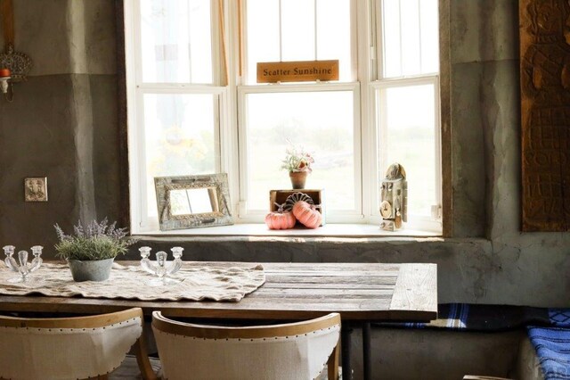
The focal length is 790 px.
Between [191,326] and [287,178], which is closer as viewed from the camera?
[191,326]

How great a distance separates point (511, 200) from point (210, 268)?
1820 millimetres

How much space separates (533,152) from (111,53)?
2602mm

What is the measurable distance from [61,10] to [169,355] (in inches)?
117

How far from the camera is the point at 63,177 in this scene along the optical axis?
4.92m

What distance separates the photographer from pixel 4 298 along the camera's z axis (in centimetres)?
311

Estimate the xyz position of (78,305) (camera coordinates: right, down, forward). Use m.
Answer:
(-0.78, 0.44, 2.97)

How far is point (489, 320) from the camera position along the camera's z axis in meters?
4.28

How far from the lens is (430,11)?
4.77m

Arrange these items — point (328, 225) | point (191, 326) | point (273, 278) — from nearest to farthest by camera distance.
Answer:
point (191, 326)
point (273, 278)
point (328, 225)

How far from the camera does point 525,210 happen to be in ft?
14.4

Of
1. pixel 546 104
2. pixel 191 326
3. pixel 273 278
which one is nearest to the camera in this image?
pixel 191 326

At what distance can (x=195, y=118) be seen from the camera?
520 cm

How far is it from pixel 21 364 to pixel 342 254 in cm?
235

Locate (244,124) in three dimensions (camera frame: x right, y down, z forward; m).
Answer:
(-0.27, -0.44, 5.25)

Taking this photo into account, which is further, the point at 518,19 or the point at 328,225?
the point at 328,225

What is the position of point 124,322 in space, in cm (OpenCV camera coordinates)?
(-56, 46, 272)

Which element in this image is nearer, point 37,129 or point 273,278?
point 273,278

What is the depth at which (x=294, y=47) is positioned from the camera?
5.20 m

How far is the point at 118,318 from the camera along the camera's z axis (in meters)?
2.70

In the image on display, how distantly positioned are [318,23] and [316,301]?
2674mm

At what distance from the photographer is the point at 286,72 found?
5188mm

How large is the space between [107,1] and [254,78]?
1.07 m
